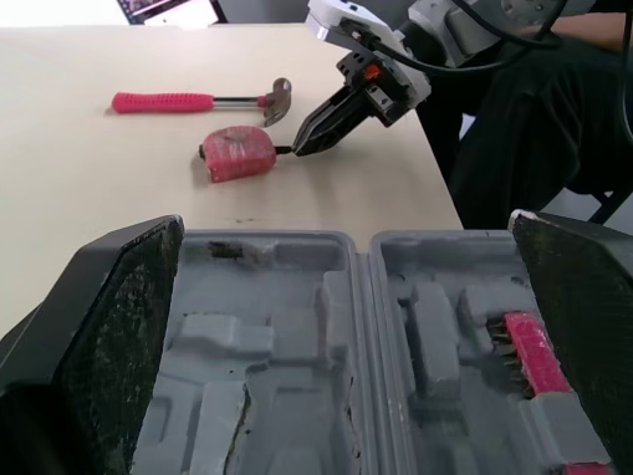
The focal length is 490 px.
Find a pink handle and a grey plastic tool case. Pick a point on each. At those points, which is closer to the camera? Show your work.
Pink handle: pixel (126, 102), depth ≈ 50.7 cm
Grey plastic tool case: pixel (322, 358), depth ≈ 24.6 cm
Comparison: 24.6 < 50.7
Closer: grey plastic tool case
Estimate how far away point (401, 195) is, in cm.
39.2
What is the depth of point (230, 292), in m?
0.283
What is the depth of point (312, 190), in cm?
39.7
